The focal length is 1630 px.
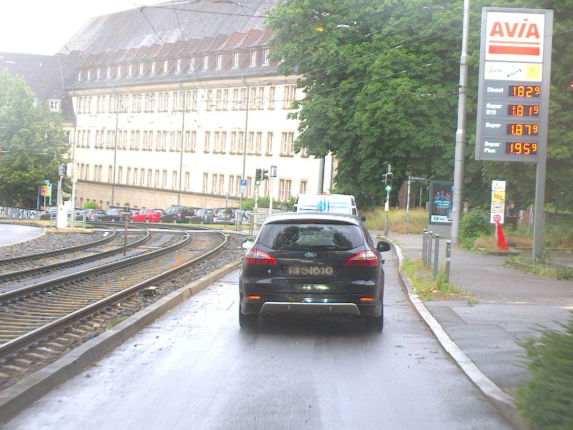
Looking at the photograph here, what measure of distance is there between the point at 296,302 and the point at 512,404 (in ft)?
22.3

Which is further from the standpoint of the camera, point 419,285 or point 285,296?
point 419,285

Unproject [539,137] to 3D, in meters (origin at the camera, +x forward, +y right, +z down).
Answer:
(42.99, 6.68, -2.03)

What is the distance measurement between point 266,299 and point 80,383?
574 centimetres

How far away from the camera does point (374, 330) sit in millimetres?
19728

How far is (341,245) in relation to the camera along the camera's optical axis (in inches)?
756

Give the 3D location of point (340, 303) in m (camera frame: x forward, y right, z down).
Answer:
(19.18, 0.63, 1.03)

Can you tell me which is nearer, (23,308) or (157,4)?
(23,308)

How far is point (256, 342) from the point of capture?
58.5ft

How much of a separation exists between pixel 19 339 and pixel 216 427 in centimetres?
783

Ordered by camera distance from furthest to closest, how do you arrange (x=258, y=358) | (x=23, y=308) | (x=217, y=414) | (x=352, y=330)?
(x=23, y=308) > (x=352, y=330) > (x=258, y=358) > (x=217, y=414)

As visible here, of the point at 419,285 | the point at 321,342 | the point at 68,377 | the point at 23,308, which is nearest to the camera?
the point at 68,377

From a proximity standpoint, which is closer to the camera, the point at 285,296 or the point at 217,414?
the point at 217,414

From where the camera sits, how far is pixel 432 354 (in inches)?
673

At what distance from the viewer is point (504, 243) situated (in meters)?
52.5

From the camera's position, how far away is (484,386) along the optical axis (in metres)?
14.1

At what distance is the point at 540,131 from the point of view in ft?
141

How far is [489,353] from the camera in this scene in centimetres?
1700

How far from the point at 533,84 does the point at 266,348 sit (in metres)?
26.9

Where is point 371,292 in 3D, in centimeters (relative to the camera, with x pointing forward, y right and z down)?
(1918, 100, 91)

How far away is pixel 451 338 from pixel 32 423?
876 centimetres

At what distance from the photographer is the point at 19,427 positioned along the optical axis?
11040 mm

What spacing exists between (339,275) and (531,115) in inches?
976
